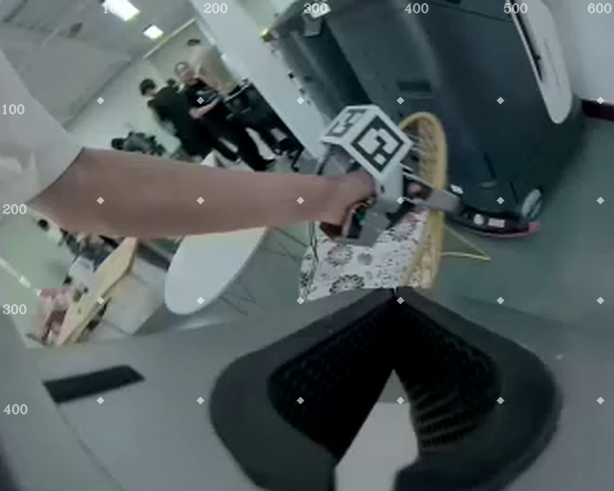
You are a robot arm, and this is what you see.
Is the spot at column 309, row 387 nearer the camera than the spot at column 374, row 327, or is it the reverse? spot at column 309, row 387
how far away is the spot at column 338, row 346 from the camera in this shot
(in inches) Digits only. 3.6
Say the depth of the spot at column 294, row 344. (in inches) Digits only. 3.3
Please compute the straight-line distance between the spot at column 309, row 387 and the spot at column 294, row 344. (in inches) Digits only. 0.5
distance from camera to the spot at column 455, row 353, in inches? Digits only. 3.1
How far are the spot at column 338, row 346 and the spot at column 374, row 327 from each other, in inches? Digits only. 0.8
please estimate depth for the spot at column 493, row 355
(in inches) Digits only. 2.6
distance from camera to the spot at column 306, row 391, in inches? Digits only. 3.3
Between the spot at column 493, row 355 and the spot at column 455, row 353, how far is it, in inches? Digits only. 0.6
